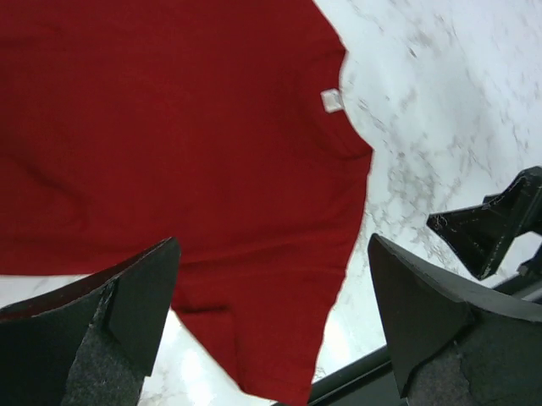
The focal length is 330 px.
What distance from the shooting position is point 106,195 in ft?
1.246

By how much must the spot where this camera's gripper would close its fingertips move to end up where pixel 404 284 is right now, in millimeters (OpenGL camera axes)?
(44, -8, 41)

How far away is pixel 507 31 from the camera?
1.648 ft

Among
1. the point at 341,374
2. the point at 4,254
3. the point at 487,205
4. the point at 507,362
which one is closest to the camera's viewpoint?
the point at 507,362

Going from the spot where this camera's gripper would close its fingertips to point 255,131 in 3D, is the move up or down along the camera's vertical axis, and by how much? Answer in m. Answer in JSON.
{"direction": "up", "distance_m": 0.110}

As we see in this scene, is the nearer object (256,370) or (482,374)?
(482,374)

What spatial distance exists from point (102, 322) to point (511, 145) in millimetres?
584

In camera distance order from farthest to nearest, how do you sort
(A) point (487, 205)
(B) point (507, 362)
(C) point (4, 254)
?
(C) point (4, 254) > (A) point (487, 205) > (B) point (507, 362)

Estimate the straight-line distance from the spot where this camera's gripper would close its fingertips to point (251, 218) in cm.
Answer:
25.8

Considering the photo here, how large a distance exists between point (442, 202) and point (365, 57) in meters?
0.229

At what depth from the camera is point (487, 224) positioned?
0.270 meters

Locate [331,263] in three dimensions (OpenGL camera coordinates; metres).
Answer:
(0.072, -0.076, -0.426)

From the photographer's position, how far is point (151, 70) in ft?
1.294

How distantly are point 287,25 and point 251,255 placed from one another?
0.982 feet

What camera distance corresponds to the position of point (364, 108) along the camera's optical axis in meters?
0.449

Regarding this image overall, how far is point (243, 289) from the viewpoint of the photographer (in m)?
0.403

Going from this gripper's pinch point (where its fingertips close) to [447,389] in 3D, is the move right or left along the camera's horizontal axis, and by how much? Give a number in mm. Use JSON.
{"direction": "right", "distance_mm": 45}

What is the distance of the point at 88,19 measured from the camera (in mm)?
383

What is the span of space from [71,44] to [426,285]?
17.73 inches

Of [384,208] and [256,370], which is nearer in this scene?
[256,370]

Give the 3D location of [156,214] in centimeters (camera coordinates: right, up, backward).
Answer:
(-13.9, -1.2, -38.6)

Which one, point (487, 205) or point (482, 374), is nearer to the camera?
point (482, 374)

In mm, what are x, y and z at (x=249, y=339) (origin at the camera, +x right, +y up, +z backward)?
(-32, -165, -402)

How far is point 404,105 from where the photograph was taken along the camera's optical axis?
0.461 metres

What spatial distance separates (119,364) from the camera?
0.305ft

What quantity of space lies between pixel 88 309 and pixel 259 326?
1.154 ft

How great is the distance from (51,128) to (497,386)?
0.444 meters
